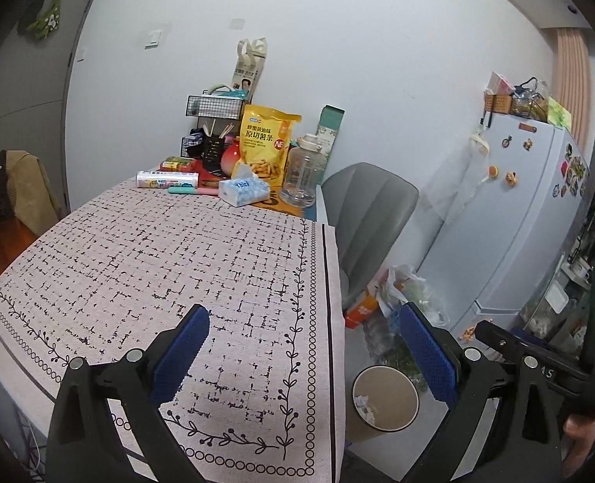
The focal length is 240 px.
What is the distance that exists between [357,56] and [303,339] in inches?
43.87

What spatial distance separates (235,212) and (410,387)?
772 millimetres

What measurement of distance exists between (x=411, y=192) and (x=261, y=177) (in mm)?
556

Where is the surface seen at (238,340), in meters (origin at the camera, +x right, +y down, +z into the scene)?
(-0.084, 0.139, 0.309)

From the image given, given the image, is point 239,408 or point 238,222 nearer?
point 239,408

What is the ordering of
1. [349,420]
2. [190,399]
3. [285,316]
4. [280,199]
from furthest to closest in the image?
[280,199] → [349,420] → [285,316] → [190,399]

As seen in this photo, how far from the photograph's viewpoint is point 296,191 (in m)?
0.747

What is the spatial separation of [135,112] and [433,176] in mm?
1649

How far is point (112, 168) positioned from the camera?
111.6 cm

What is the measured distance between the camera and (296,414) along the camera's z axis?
9.22 inches

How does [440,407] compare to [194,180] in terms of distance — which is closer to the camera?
[194,180]

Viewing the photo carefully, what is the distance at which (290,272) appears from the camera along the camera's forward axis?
18.50 inches

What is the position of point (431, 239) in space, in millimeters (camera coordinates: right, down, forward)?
(782, -10, 1240)

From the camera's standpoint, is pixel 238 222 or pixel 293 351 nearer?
pixel 293 351

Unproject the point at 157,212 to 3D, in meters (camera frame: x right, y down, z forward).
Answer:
(-0.352, -0.072, 0.525)

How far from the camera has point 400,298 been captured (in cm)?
105.4

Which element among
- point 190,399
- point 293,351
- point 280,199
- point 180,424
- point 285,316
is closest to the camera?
point 180,424

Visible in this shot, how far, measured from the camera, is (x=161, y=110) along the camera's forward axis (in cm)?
96.2

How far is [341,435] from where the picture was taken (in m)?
0.223

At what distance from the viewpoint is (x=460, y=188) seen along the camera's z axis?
0.998m

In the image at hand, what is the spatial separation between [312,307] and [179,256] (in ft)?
0.873

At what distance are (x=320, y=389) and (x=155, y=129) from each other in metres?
1.340

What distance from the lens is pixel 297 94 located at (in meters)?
0.927
